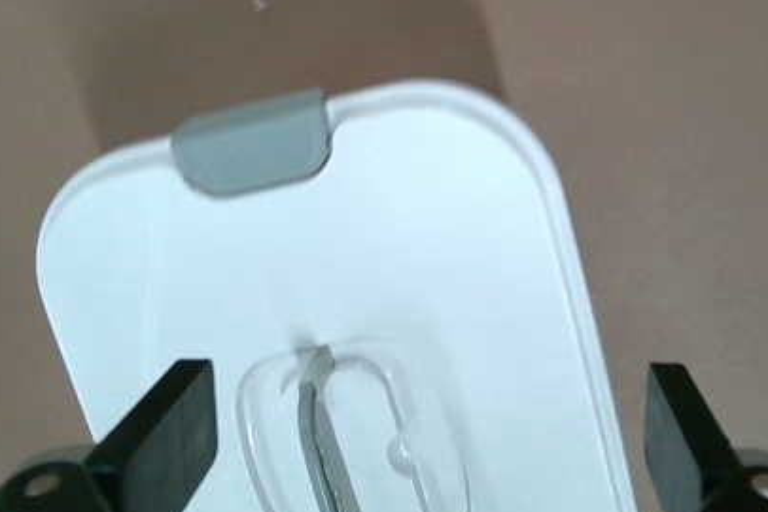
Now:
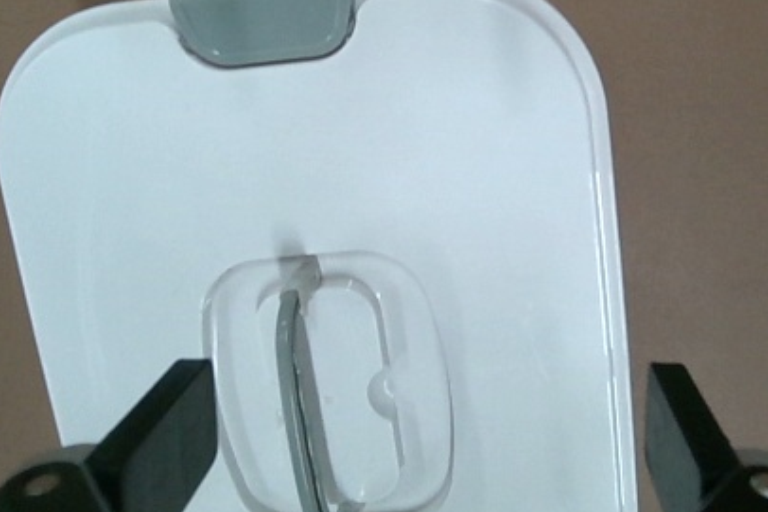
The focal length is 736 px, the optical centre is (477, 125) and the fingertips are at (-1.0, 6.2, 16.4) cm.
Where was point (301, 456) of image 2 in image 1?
out of view
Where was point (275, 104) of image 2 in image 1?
[272, 223]
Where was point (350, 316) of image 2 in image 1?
[363, 393]
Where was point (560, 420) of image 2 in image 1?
[559, 462]
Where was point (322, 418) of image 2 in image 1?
[351, 483]
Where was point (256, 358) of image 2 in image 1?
[286, 435]
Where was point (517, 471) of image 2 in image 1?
[528, 509]
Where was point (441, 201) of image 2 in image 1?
[429, 287]
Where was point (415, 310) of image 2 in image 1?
[419, 380]
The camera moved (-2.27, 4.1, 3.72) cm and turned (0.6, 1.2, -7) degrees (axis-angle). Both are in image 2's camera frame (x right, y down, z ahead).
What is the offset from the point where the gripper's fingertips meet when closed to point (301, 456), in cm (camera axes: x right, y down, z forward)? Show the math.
Match in image 1: out of view, so can't triangulate
Estimated depth ≈ 28.1 cm
Right of the camera ≈ -6.8 cm
Down from the camera ≈ 12.8 cm
Offset = (right, down, depth) - fingertips = (-6.8, 12.8, 28.1) - (-1.0, 6.2, 16.4) = (-5.8, 6.6, 11.7) cm
Would closing now pinch that exact spot? no
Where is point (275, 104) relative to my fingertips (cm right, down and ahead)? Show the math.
Match in image 1: (272, 223)
Lens distortion: small
With the camera's turn undone = (272, 223) rotated by (-0.6, -1.2, 7) degrees = (244, 205)
Shift in y = 205 - 104 = 101 px
Pixels from centre = 205 - 125 = 80 px
Depth = (focal length × move down - pixels from centre × move ahead) / shift = (736 × 4.1 - 80 × 3.72) / 101 = (3017.6 - 297.6) / 101 = 2720 / 101 = 26.9 cm
Right of the camera = (x - centre x) × depth / focal length = (275 - 477) × 26.9 / 736 = -7.4 cm
Down from the camera = (y - centre y) × depth / focal length = (104 - 125) × 26.9 / 736 = -0.8 cm
Offset = (right, down, depth) - fingertips = (-7.4, -0.8, 26.9) - (-1.0, 6.2, 16.4) = (-6.4, -7.0, 10.5) cm
Would closing now pinch that exact spot? no
